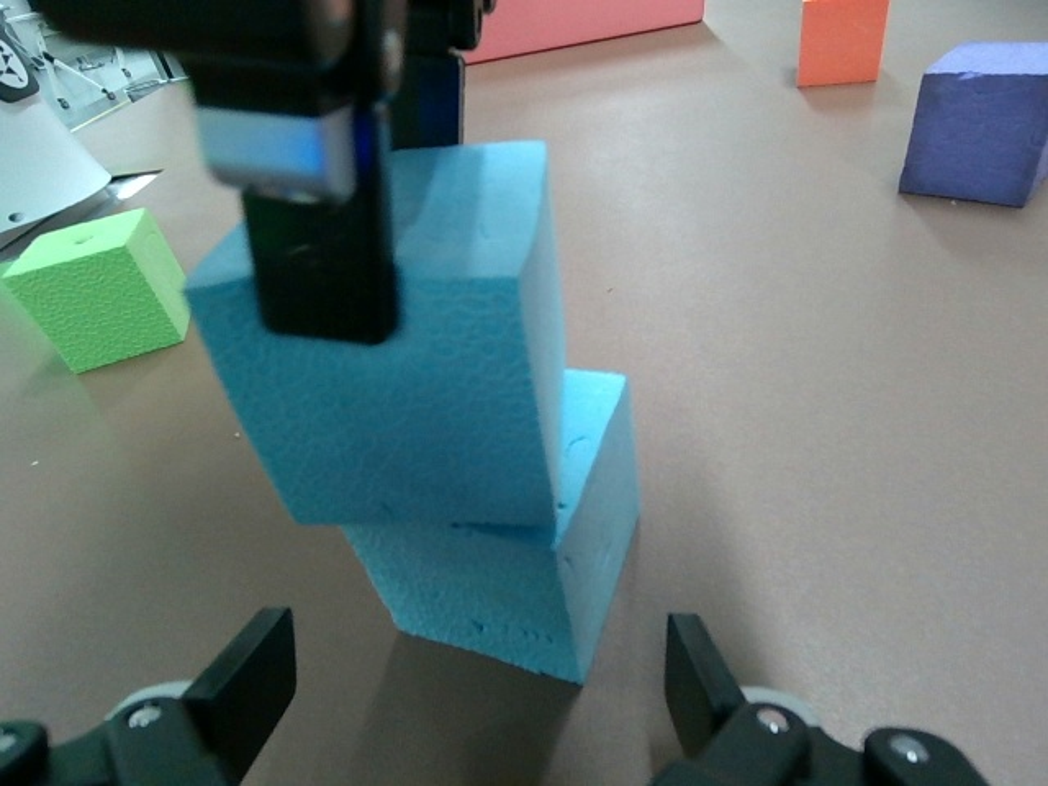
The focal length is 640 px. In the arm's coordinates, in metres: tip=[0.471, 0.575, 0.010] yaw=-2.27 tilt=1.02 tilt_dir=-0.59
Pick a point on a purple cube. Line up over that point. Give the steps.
Purple cube: pixel (973, 121)
Where the gripper would land: (486, 626)
Offset right in the image ~ 0.239 m
Offset up in the image ~ 0.231 m
Image right, in the arm's axes = (cos(yaw), sin(yaw)) = (cos(-2.27), sin(-2.27)) = (-0.644, -0.765)
Image up, in the arm's axes = (-sin(yaw), cos(yaw)) = (0.765, -0.644)
Move = offset right * image right + offset up * image up = 0.239 * (-0.644, -0.765) + 0.231 * (0.765, -0.644) = (0.023, -0.332) m
Target = tip + move = (0.471, 0.575) + (0.023, -0.332) = (0.494, 0.243) m
Distance to move = sqrt(0.023**2 + (-0.332)**2) = 0.333 m
Lined up before the move (within 0.02 m)? 0.333 >= 0.02, so no
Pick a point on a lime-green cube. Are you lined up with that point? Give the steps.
Lime-green cube: pixel (90, 287)
Where the gripper would land: (486, 626)
Offset right in the image ~ -0.207 m
Offset up in the image ~ 0.195 m
Image right, in the arm's axes = (cos(yaw), sin(yaw)) = (cos(-2.27), sin(-2.27)) = (-0.644, -0.765)
Image up, in the arm's axes = (-sin(yaw), cos(yaw)) = (0.765, -0.644)
Move = offset right * image right + offset up * image up = -0.207 * (-0.644, -0.765) + 0.195 * (0.765, -0.644) = (0.282, 0.033) m
Target = tip + move = (0.471, 0.575) + (0.282, 0.033) = (0.753, 0.608) m
Distance to move = sqrt(0.282**2 + 0.033**2) = 0.284 m
Lined up (within 0.02 m)? 0.284 >= 0.02, so no
